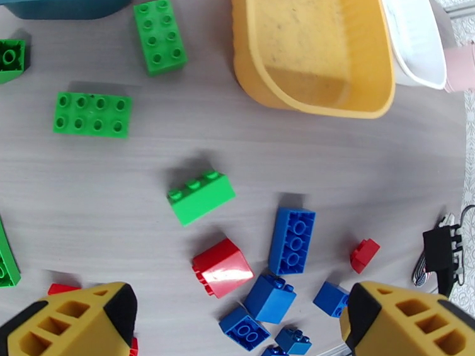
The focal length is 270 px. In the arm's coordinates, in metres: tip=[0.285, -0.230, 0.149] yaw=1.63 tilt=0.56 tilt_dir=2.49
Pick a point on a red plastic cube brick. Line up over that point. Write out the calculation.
Red plastic cube brick: at (221, 268)
Spot straight below the gripper: (172, 223)
Error right in the picture ≈ 0.033 m
Error up in the picture ≈ -0.034 m
Picture right, in the arm's axes = (cos(yaw), sin(yaw)) = (cos(1.63), sin(1.63)) = (-0.059, 0.998)
Picture up, in the arm's axes = (-sin(yaw), cos(yaw)) = (-0.998, -0.059)
Move = error right × picture right + error up × picture up = 0.033 × (-0.059, 0.998) + (-0.034) × (-0.998, -0.059) = (0.032, 0.035) m
New position = tip + move = (0.285, -0.230) + (0.032, 0.035) = (0.317, -0.195) m
Distance to move = √(0.032² + 0.035²) = 0.047 m
Lined up before moving (within 0.02 m)? 0.047 ≥ 0.02, so no
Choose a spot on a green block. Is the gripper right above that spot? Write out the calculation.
Green block: at (154, 16)
Spot straight below the gripper: (172, 223)
Error right in the picture ≈ -0.024 m
Error up in the picture ≈ 0.173 m
Picture right, in the arm's axes = (cos(yaw), sin(yaw)) = (cos(1.63), sin(1.63)) = (-0.059, 0.998)
Picture up, in the arm's axes = (-sin(yaw), cos(yaw)) = (-0.998, -0.059)
Move = error right × picture right + error up × picture up = -0.024 × (-0.059, 0.998) + 0.173 × (-0.998, -0.059) = (-0.171, -0.034) m
New position = tip + move = (0.285, -0.230) + (-0.171, -0.034) = (0.114, -0.264) m
Distance to move = √((-0.171)² + (-0.034)²) = 0.174 m
Lined up (within 0.02 m)? 0.174 ≥ 0.02, so no
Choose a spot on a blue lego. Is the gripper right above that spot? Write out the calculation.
Blue lego: at (292, 233)
Spot straight below the gripper: (172, 223)
Error right in the picture ≈ 0.110 m
Error up in the picture ≈ -0.017 m
Picture right, in the arm's axes = (cos(yaw), sin(yaw)) = (cos(1.63), sin(1.63)) = (-0.059, 0.998)
Picture up, in the arm's axes = (-sin(yaw), cos(yaw)) = (-0.998, -0.059)
Move = error right × picture right + error up × picture up = 0.110 × (-0.059, 0.998) + (-0.017) × (-0.998, -0.059) = (0.010, 0.111) m
New position = tip + move = (0.285, -0.230) + (0.010, 0.111) = (0.295, -0.119) m
Distance to move = √(0.010² + 0.111²) = 0.111 m
Lined up (within 0.02 m)? 0.111 ≥ 0.02, so no
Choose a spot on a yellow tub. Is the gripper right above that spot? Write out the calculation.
Yellow tub: at (314, 53)
Spot straight below the gripper: (172, 223)
Error right in the picture ≈ 0.142 m
Error up in the picture ≈ 0.168 m
Picture right, in the arm's axes = (cos(yaw), sin(yaw)) = (cos(1.63), sin(1.63)) = (-0.059, 0.998)
Picture up, in the arm's axes = (-sin(yaw), cos(yaw)) = (-0.998, -0.059)
Move = error right × picture right + error up × picture up = 0.142 × (-0.059, 0.998) + 0.168 × (-0.998, -0.059) = (-0.176, 0.132) m
New position = tip + move = (0.285, -0.230) + (-0.176, 0.132) = (0.109, -0.098) m
Distance to move = √((-0.176)² + 0.132²) = 0.220 m
Lined up (within 0.02 m)? 0.220 ≥ 0.02, so no
